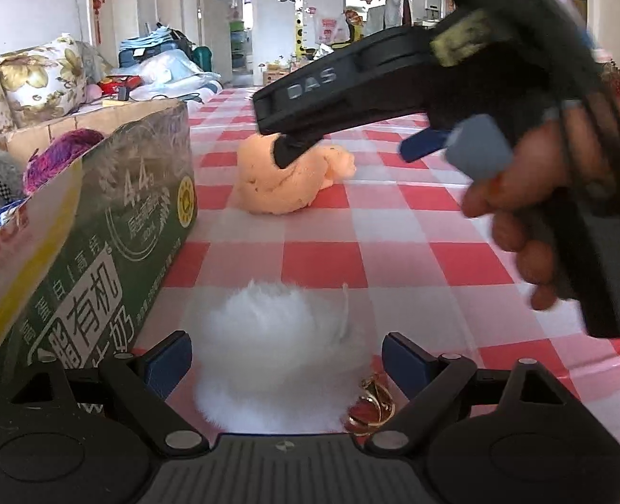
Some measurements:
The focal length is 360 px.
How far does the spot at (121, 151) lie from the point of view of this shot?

13.1 centimetres

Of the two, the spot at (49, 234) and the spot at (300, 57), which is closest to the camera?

the spot at (49, 234)

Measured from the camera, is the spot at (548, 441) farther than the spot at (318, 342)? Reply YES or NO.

NO

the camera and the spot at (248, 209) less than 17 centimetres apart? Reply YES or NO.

NO

